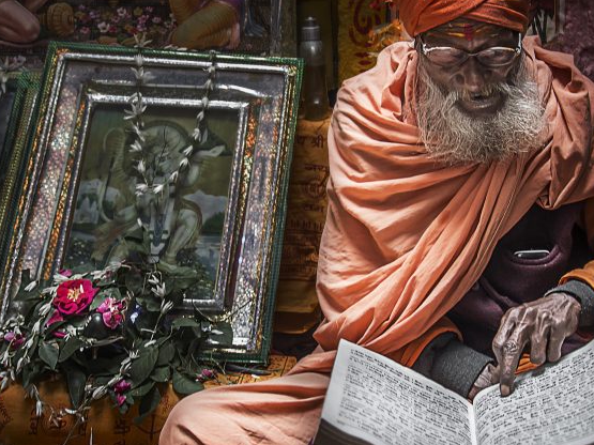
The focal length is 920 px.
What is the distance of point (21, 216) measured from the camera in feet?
12.2

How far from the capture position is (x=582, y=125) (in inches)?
104

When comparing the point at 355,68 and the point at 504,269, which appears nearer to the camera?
the point at 504,269

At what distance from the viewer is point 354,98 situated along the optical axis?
2.90 meters

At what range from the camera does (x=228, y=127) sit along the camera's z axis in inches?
152

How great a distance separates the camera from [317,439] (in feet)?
6.55

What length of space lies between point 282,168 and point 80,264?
2.99 feet

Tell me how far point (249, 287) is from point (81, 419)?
827 millimetres

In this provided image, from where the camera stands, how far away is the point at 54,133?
3.86 meters

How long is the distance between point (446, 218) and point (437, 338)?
341mm

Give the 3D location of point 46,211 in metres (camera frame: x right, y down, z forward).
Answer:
(-1.03, -0.05, 3.73)

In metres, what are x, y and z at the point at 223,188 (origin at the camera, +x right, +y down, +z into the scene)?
(-0.30, -0.14, 3.76)

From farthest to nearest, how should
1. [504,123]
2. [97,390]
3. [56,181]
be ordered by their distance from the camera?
1. [56,181]
2. [97,390]
3. [504,123]

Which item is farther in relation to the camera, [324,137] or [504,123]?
[324,137]

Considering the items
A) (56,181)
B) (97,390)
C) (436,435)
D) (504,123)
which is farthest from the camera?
(56,181)

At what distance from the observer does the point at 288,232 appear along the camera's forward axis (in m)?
3.89

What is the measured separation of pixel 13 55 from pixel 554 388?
10.3 ft

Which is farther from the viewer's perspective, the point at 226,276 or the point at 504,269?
the point at 226,276

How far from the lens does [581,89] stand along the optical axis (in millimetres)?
2721

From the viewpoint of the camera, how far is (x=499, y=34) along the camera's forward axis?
2.59 metres

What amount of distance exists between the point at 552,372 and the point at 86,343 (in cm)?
169

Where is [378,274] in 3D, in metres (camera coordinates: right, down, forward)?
(0.23, 0.15, 2.62)

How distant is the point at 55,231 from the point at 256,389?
1.37 metres
